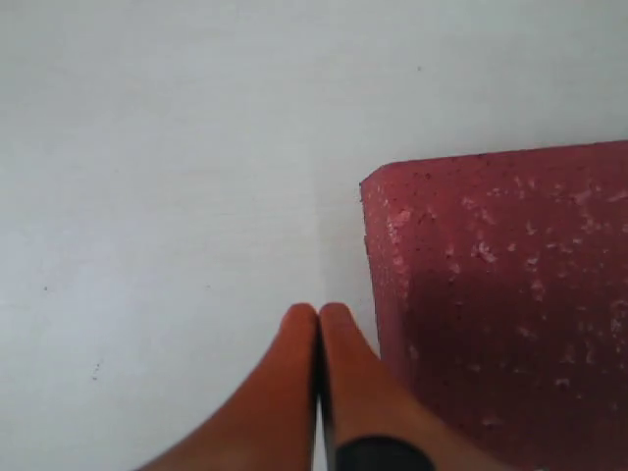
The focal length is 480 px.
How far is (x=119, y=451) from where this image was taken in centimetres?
20.5

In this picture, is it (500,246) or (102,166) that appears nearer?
(500,246)

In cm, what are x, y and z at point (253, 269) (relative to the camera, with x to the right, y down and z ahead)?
(-2.7, 2.5, 21.7)

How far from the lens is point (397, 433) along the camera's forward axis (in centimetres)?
6.6

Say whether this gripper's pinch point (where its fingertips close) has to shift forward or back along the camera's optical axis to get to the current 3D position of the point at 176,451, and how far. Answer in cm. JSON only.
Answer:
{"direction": "back", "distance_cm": 5.7}

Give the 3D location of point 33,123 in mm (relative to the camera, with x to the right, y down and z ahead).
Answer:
(-124, -40, 217)

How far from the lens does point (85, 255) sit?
0.21 m

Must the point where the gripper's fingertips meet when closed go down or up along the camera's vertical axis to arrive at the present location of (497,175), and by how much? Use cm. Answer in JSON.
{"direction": "up", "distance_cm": 4.6}

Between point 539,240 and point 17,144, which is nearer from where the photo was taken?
point 539,240

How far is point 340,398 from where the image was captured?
7.6cm

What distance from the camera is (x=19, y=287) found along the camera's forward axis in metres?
0.21

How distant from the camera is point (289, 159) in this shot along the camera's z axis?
8.83 inches

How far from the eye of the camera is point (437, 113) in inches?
9.13

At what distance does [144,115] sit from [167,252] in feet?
0.21

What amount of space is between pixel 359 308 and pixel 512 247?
0.07 m

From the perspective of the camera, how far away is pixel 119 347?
20.9 centimetres

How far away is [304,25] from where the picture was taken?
0.23 metres

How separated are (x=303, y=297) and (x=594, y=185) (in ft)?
0.41

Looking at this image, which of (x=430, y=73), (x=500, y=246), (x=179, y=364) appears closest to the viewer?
(x=500, y=246)

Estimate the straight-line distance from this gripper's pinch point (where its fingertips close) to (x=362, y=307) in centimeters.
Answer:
10.2

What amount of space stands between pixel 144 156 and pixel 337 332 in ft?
0.50

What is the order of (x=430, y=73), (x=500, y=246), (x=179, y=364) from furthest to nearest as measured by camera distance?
(x=430, y=73), (x=179, y=364), (x=500, y=246)

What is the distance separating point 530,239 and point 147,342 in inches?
6.32

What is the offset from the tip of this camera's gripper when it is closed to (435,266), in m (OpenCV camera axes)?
(0.041, -0.013, 0.050)

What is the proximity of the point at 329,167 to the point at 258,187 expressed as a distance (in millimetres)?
34

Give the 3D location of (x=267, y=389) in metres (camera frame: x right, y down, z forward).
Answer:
(-0.007, 0.029, 0.079)

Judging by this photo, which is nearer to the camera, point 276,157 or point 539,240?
point 539,240
